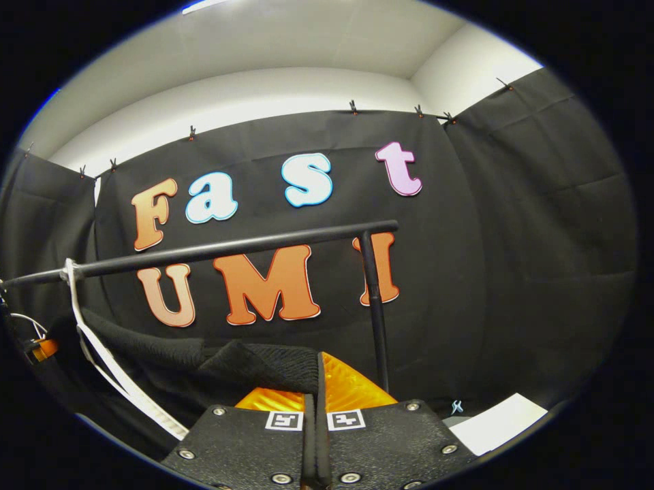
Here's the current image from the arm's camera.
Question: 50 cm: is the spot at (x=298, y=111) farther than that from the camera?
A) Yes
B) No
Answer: A) Yes

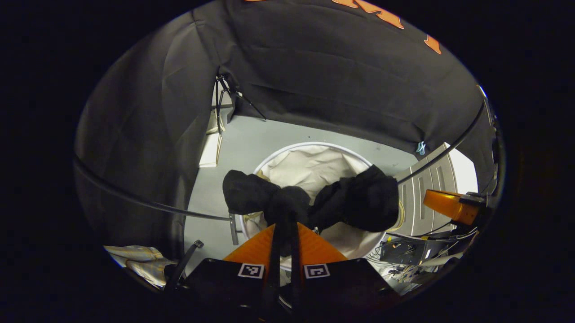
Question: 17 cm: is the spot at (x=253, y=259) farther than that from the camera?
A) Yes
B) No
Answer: B) No

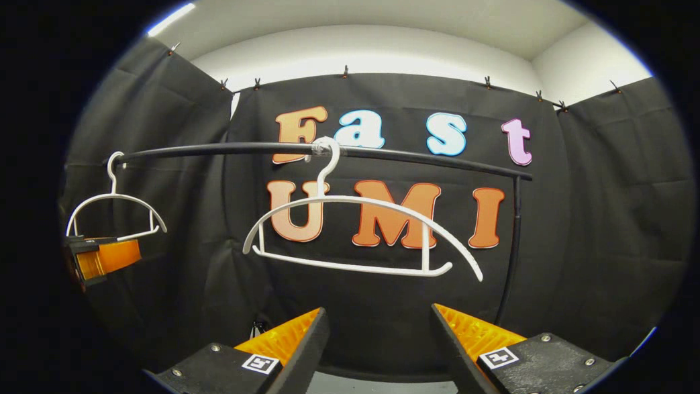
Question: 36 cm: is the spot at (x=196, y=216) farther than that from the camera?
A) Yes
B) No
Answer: A) Yes

